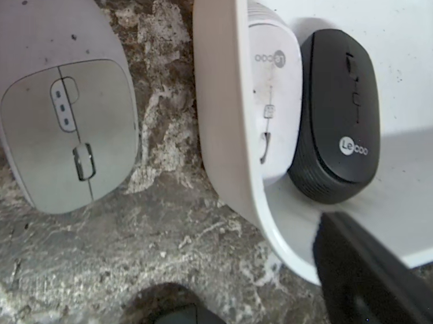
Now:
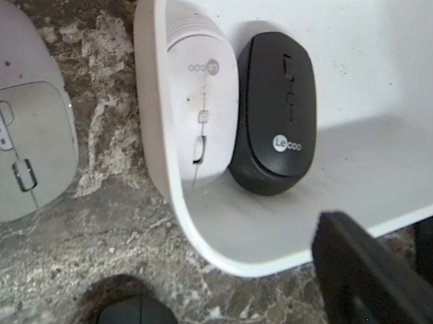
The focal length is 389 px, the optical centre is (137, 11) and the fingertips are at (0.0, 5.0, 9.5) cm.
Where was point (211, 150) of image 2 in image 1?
[274, 149]
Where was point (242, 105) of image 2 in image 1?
[305, 103]
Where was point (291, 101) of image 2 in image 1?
[357, 102]
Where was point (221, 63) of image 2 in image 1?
[288, 56]
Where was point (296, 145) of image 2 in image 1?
[363, 149]
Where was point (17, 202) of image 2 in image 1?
[73, 192]
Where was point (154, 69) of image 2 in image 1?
[232, 49]
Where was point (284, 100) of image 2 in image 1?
[349, 100]
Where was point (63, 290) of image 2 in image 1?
[112, 296]
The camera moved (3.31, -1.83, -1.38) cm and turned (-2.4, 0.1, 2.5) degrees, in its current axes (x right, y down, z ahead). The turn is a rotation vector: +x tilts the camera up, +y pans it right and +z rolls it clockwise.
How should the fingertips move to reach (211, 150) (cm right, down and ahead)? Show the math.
Same point in image 1: (274, 149)
Lens distortion: small
Corrected for the turn = (274, 149) rotated by (2.4, -0.1, -2.5) degrees = (277, 125)
Disparity in x = 277 - 211 = 66 px
Pixels from centre = 277 - 137 = 140 px
Depth = (focal length × move right - pixels from centre × move ahead) / disparity = (389 × 3.31 - 140 × (-1.38)) / 66 = (1287.59 - (-193.2)) / 66 = 1480.79 / 66 = 22.4 cm
Right of the camera ≈ 4.3 cm
Down from the camera ≈ 7.5 cm
Offset = (right, down, depth) - fingertips = (4.3, 7.5, 22.4) - (0.0, 5.0, 9.5) = (4.3, 2.5, 12.9) cm
Between the fingers? no
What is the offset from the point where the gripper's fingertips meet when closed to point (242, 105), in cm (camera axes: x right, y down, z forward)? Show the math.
Same point in image 1: (305, 103)
Lens distortion: small
Corrected for the turn = (305, 103) rotated by (2.4, -0.1, -2.5) degrees = (306, 79)
Disparity in x = 306 - 242 = 64 px
Pixels from centre = 306 - 137 = 169 px
Depth = (focal length × move right - pixels from centre × move ahead) / disparity = (389 × 3.31 - 169 × (-1.38)) / 64 = (1287.59 - (-233.22)) / 64 = 1520.81 / 64 = 23.8 cm
Right of the camera ≈ 6.5 cm
Down from the camera ≈ 5.4 cm
Offset = (right, down, depth) - fingertips = (6.5, 5.4, 23.8) - (0.0, 5.0, 9.5) = (6.5, 0.4, 14.3) cm
Between the fingers? no
